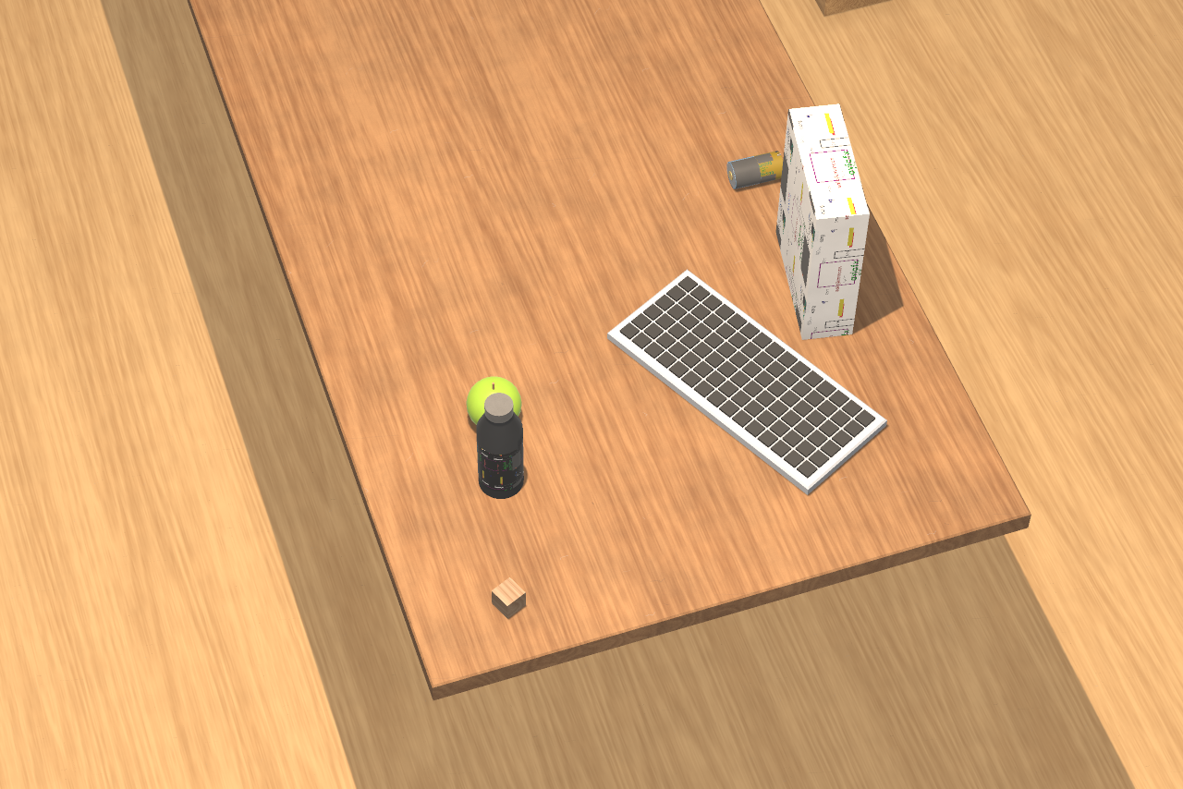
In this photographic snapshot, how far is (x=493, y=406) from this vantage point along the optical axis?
9.051 feet

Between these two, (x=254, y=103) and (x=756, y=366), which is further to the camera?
(x=254, y=103)

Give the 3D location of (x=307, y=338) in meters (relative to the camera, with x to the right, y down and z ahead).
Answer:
(-0.321, -0.063, 3.004)

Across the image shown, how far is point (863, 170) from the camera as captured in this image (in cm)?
422.5

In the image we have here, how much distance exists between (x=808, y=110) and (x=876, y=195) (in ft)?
4.265

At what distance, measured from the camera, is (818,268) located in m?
2.888

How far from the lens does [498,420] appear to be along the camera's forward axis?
275.8 cm

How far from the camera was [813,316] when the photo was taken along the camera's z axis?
116.39 inches

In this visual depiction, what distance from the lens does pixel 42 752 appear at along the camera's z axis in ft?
11.784

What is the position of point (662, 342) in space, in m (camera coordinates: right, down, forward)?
(0.079, -0.058, 2.964)

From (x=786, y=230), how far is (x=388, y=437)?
0.511 m

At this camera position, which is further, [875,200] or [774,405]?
[875,200]

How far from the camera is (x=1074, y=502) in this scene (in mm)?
3850

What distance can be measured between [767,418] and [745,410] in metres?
0.027

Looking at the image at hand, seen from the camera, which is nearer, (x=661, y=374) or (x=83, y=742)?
(x=661, y=374)

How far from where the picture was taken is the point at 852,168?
2862mm

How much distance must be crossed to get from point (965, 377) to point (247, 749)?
3.958ft
